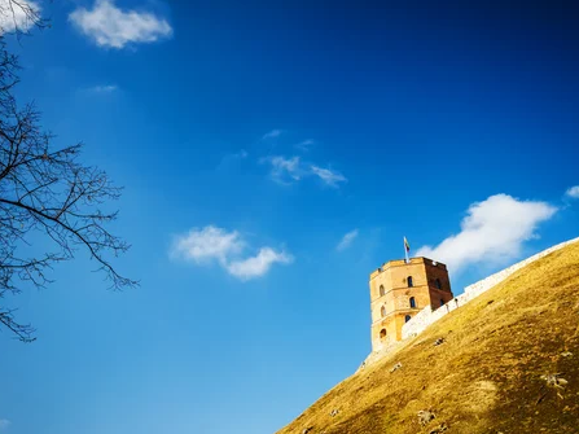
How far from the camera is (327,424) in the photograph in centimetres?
2845

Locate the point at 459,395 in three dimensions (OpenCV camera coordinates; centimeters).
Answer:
(797, 839, 1953)

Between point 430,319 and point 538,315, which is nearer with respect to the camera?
point 538,315

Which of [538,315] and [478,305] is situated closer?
[538,315]

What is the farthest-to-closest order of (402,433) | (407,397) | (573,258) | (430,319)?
(430,319)
(573,258)
(407,397)
(402,433)

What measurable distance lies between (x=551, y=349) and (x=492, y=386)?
343 cm

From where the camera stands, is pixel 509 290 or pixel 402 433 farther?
pixel 509 290

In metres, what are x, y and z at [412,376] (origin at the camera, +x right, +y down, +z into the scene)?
(7.84, 10.13, 26.54)

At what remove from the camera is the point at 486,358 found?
21.9 meters

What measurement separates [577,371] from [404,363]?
14874 millimetres

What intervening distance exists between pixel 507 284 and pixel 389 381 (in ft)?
47.1

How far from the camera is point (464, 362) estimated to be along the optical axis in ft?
75.9

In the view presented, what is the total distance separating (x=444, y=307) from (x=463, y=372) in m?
22.4

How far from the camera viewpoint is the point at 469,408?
17991 millimetres

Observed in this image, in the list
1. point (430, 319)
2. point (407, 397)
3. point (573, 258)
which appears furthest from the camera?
point (430, 319)

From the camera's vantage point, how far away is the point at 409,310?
5345 centimetres

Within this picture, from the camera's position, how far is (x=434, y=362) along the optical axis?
26552mm

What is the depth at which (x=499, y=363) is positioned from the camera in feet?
67.4

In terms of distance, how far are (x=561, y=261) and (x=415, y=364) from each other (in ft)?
46.2

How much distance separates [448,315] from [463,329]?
9889 millimetres

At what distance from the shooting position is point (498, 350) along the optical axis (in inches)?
863

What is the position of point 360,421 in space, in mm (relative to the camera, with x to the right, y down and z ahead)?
(4090, 11690, 23867)

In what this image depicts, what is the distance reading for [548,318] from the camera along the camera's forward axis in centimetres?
2274
